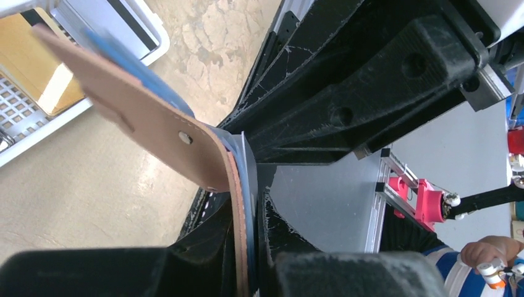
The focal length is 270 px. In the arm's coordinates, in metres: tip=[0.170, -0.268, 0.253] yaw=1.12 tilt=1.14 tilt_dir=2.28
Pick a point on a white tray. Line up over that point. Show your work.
White tray: pixel (26, 124)
Going straight down, the gripper lands at: (129, 189)
Gap right in the picture ≈ -0.103 m
Gap up in the picture ≈ 0.064 m
Picture right, in the arm's axes = (cos(yaw), sin(yaw)) = (cos(1.12), sin(1.12)) = (0.436, 0.900)
Picture up, in the arm's axes = (-sin(yaw), cos(yaw)) = (-0.900, 0.436)
Move = gap right × picture right + gap up × picture up = -0.103 × (0.436, 0.900) + 0.064 × (-0.900, 0.436) = (-0.103, -0.065) m
Target = tip + move = (0.170, -0.268) + (-0.103, -0.065) = (0.067, -0.333) m
Length of the move = √((-0.103)² + (-0.065)²) = 0.122 m
Already lined up (within 0.02 m)? 0.122 ≥ 0.02, so no
